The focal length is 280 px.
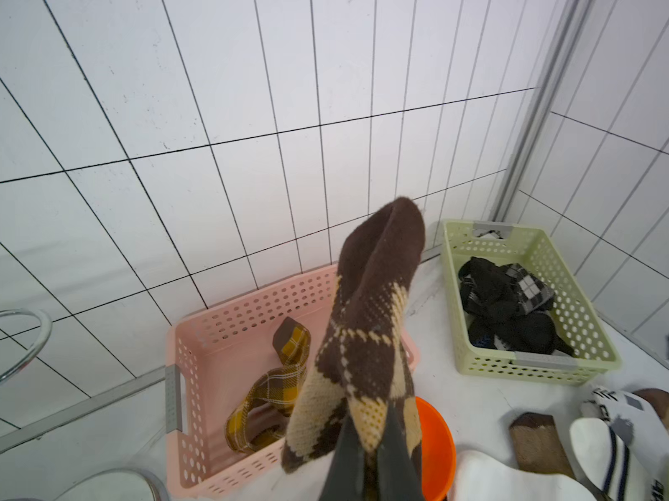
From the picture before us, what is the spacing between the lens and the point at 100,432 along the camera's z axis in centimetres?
39.9

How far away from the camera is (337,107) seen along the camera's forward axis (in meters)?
0.377

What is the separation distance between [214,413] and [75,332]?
0.201 meters

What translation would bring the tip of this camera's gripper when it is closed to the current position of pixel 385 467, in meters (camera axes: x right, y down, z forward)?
(0.002, -0.004, -0.030)

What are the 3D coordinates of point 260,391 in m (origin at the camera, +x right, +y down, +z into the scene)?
(-0.091, 0.167, 0.366)

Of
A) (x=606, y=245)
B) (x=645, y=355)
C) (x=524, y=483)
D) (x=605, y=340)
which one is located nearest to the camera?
(x=524, y=483)

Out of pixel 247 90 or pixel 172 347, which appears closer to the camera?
pixel 247 90

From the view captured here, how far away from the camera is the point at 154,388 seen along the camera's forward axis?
1.429 ft

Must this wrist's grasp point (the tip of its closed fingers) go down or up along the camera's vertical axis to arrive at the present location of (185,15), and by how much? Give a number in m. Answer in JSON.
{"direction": "up", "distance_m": 0.248}

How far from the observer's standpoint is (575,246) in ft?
1.781

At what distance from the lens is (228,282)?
0.462 meters

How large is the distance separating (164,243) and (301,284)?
20.4cm

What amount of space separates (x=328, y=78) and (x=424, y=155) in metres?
0.223

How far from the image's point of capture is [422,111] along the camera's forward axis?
43.8 centimetres

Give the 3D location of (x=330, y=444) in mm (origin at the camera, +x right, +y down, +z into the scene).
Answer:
(-1, 54, 84)

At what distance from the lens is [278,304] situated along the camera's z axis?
19.23 inches

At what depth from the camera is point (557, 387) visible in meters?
0.392

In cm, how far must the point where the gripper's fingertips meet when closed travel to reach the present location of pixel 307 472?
32.7

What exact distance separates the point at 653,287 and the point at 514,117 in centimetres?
38.1

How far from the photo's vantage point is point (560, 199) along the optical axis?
0.548m

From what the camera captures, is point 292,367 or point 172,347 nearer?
point 292,367

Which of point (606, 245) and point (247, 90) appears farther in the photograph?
point (606, 245)

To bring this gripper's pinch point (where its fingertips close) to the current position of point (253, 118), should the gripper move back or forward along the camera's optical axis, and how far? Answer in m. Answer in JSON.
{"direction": "forward", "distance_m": 0.247}

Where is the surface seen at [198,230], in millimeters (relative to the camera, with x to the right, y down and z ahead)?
(-176, -25, 392)

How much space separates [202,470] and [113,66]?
1.292 ft

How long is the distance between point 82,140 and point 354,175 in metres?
0.314

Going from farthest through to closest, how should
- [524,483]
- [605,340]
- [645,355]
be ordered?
[645,355] > [605,340] > [524,483]
